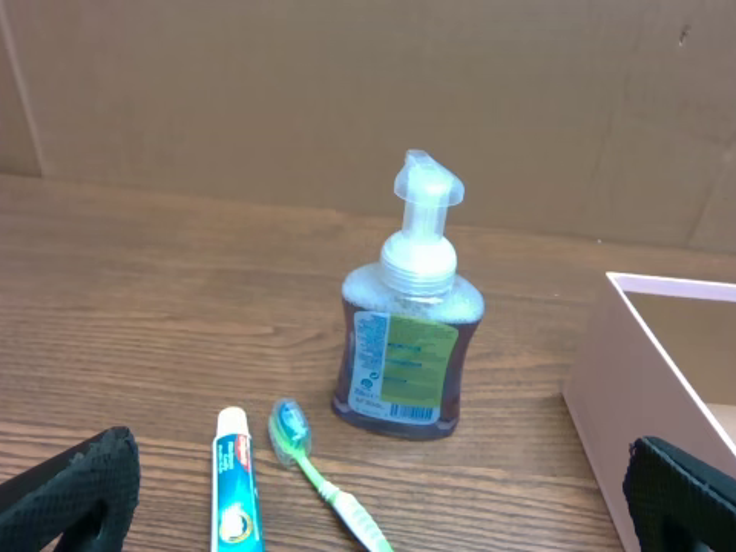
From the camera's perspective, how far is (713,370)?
34.8 cm

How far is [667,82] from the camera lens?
1.689ft

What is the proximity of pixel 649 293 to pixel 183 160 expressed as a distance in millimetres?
508

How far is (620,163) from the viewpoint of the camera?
56.1cm

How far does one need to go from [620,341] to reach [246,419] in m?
0.23

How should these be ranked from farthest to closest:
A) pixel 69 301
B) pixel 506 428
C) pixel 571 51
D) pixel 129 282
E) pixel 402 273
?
pixel 571 51
pixel 129 282
pixel 69 301
pixel 506 428
pixel 402 273

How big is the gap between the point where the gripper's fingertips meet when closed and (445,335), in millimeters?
180

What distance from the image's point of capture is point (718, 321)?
328 mm

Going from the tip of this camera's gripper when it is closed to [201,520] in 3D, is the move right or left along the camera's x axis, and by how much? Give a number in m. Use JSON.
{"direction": "left", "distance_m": 0.088}

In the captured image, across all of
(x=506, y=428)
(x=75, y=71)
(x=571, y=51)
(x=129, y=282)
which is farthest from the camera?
(x=75, y=71)

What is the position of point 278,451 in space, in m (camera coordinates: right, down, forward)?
(-0.052, 0.103, 0.294)

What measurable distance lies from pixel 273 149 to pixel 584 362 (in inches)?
16.14

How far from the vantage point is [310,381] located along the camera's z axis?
35.4 cm

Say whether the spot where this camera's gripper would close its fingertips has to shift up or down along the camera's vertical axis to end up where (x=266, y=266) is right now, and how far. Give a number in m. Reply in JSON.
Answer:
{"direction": "up", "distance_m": 0.044}

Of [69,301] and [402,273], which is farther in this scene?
[69,301]

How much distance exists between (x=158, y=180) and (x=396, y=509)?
19.42 inches

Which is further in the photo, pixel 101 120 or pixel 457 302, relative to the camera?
pixel 101 120

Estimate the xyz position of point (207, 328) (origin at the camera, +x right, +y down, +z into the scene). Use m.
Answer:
(-0.126, 0.042, 0.398)

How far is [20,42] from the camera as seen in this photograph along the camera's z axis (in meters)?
0.54

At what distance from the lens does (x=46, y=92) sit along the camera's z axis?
1.856ft

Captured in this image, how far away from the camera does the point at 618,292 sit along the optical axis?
29.0 centimetres

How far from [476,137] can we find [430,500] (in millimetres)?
407

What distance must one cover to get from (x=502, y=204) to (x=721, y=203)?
26.3 cm

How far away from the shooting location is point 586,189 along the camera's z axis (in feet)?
1.90

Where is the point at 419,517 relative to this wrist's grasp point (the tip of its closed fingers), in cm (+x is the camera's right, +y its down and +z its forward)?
(2.5, 9.7, 17.3)

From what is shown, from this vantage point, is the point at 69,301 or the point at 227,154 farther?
the point at 227,154

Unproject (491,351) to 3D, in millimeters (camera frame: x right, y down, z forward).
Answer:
(100, 61, 400)
